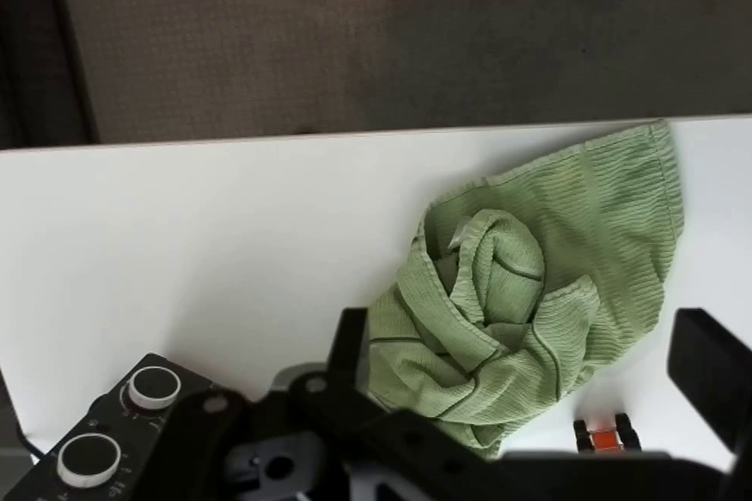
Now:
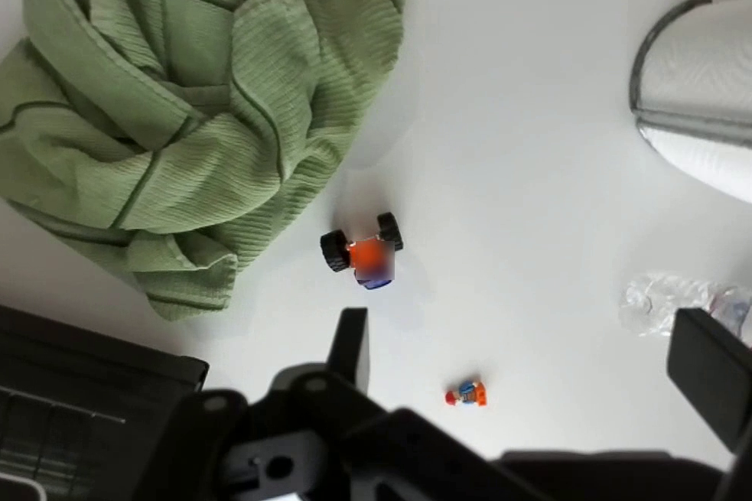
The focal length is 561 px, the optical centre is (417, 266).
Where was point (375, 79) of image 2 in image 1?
[637, 335]
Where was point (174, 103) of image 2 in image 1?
[489, 343]
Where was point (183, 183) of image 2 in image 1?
[489, 400]
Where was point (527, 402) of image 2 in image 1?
out of view
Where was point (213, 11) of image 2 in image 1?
[524, 282]
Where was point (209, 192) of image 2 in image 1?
[503, 402]
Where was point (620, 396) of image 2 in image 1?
out of view
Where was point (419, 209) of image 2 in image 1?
[649, 411]
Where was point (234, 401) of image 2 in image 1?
on the gripper
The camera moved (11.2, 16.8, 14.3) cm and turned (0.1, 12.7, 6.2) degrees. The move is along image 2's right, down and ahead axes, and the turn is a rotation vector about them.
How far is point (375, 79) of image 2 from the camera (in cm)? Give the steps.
Same point in image 1: (637, 335)
Lens distortion: small
Corrected for the turn = (637, 335) rotated by (-0.1, -12.7, -6.2) degrees = (509, 316)
Parallax in y = 316 − 79 = 237 px
Pixels from centre = 316 − 266 = 50 px
Depth = (focal length × move down − pixels from centre × move ahead) / parallax = (561 × 16.8 − 50 × 14.3) / 237 = (9424.8 − 715) / 237 = 8709.8 / 237 = 36.8 cm
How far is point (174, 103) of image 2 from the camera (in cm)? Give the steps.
Same point in image 1: (489, 343)
Lens distortion: small
Corrected for the turn = (489, 343) rotated by (-0.1, -12.7, -6.2) degrees = (372, 342)
Parallax in y = 342 − 103 = 239 px
Pixels from centre = 342 − 266 = 76 px
Depth = (focal length × move down − pixels from centre × move ahead) / parallax = (561 × 16.8 − 76 × 14.3) / 239 = (9424.8 − 1086.8) / 239 = 8338 / 239 = 34.9 cm
